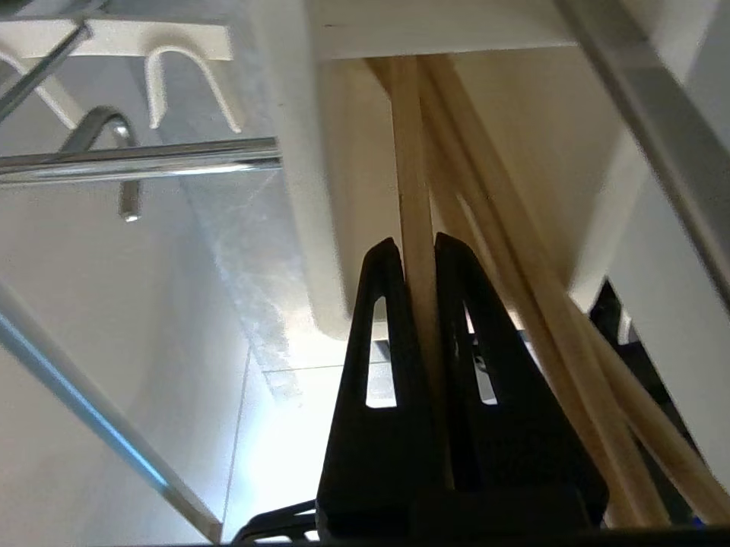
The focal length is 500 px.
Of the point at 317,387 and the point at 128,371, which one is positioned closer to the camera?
the point at 128,371

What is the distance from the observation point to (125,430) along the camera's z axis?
506 millimetres

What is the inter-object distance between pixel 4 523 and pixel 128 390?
182 millimetres

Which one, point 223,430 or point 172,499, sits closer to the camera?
point 172,499

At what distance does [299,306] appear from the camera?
1.030 m

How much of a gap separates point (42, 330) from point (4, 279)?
5.3 centimetres

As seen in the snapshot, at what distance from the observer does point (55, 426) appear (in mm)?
408

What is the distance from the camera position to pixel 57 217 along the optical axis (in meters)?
0.445

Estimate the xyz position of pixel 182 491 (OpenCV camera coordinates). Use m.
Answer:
(-0.228, 0.274, 0.617)

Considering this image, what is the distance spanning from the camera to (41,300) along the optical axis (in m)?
0.411

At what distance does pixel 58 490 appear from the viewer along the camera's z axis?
403 millimetres

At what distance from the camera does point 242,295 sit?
100.0cm

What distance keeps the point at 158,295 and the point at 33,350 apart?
231mm

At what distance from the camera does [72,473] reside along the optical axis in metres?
0.421

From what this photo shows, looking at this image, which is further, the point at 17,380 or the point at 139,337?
the point at 139,337

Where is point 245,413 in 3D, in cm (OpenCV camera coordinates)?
(-21.9, 25.7, 90.7)

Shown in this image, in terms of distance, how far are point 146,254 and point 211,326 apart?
0.224 m
